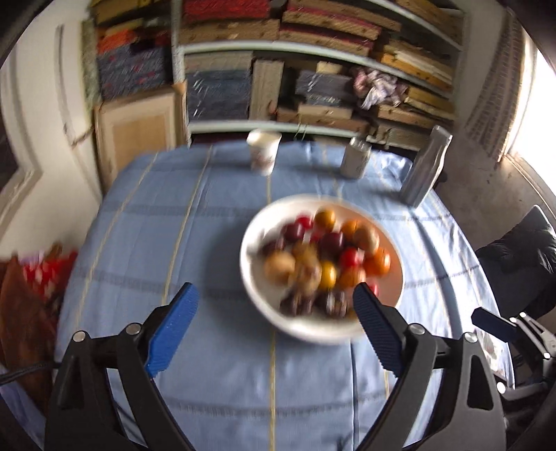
(1) With the camera looking straight north, which compass direction, west or east, leads from the red tomato at <350, 257> toward the paper cup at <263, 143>?
Solution: west
(2) If the paper cup is dragged toward the red tomato at <350, 257>, which side of the paper cup leads, right or left?
Solution: right
(3) A horizontal line sweeps down the photo from the top edge. Which of the red tomato at <350, 257> or the paper cup does it touch first?
Solution: the paper cup
